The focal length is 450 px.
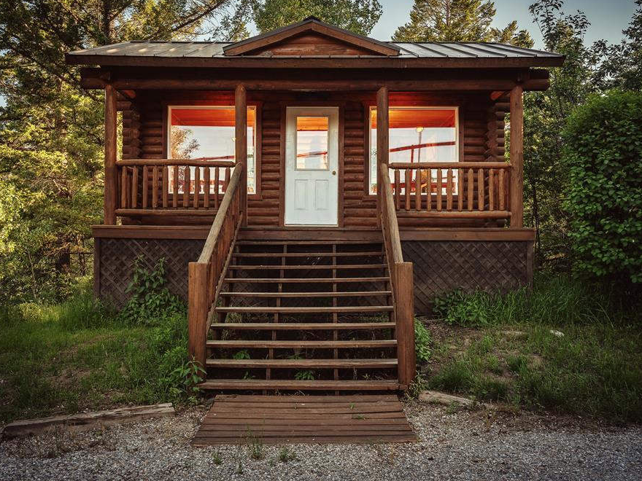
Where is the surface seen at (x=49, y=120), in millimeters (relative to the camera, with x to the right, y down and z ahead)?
(-8940, -3947, 14299)

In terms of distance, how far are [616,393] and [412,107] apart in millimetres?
6403

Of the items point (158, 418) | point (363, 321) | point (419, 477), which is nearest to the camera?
point (419, 477)

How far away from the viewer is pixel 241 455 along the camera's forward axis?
11.1ft

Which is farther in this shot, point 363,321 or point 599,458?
point 363,321

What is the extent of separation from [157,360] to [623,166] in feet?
21.7

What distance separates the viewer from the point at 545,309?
6.65 metres

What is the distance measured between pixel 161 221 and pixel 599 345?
24.0 feet

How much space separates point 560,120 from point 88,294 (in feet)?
36.1

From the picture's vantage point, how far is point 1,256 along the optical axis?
25.6 ft

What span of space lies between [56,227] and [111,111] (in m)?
6.91

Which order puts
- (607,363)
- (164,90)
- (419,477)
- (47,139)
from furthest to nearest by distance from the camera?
(47,139) → (164,90) → (607,363) → (419,477)

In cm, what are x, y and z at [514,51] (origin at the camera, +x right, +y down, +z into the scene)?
(336, -329, 793)

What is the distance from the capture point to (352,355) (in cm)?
557

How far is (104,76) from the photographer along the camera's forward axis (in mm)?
7338

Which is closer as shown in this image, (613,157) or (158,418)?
(158,418)

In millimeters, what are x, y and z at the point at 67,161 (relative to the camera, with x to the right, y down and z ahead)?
(-7409, -2313, 12739)

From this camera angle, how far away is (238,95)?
7.51m

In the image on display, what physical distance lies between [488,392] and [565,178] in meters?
6.29

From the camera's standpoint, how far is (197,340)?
4.70 metres

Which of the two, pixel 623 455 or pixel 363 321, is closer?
pixel 623 455

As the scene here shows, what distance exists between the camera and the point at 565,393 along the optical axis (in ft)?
14.3

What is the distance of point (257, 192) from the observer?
8.98 m
